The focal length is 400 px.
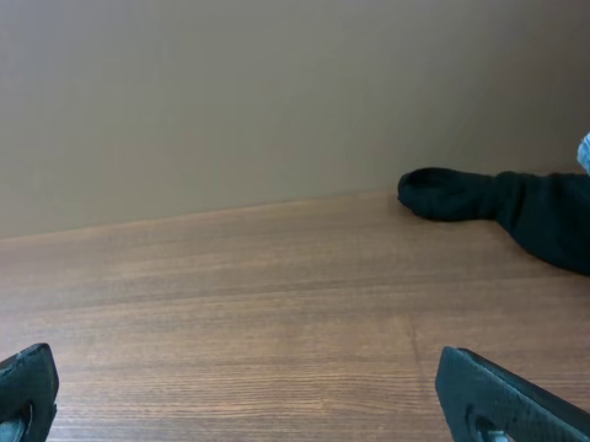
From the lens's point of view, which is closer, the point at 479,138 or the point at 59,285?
the point at 59,285

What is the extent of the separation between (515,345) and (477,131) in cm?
34.6

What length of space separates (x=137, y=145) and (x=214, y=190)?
13.8cm

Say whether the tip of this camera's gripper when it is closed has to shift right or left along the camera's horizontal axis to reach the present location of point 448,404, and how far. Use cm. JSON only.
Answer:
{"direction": "right", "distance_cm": 4.5}

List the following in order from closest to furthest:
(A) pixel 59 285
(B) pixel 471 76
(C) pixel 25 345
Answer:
(C) pixel 25 345, (A) pixel 59 285, (B) pixel 471 76

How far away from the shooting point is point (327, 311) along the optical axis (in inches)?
15.36

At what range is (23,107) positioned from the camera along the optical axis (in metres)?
0.562

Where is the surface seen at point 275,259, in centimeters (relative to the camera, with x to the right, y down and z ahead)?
(-2.4, 4.7, 48.7)

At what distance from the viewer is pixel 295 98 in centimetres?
55.9

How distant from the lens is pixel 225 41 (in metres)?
0.522

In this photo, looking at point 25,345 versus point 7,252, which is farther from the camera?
point 7,252

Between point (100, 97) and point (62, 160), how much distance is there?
0.129m

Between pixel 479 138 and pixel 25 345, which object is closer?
pixel 25 345

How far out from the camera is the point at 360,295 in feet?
1.335

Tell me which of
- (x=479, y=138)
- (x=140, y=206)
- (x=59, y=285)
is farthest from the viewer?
(x=140, y=206)

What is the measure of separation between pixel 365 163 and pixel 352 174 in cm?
2.6

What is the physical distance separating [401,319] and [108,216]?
507 millimetres

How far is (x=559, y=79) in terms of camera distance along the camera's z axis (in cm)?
54.6

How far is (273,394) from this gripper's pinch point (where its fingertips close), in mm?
238

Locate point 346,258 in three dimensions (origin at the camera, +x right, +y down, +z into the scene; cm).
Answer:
(5.7, 4.3, 46.7)

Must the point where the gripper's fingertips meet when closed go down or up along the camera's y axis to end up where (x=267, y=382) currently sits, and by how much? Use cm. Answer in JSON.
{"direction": "down", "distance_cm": 9.6}

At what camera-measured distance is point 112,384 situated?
13.26 inches

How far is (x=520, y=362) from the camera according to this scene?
0.313m

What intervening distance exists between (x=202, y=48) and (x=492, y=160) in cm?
43.8

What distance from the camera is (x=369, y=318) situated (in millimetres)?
374

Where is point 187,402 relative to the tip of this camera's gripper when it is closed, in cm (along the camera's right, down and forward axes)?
(-7.7, 11.1, 21.8)

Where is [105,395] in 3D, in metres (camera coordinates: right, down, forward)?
(-0.163, 0.151, 0.326)
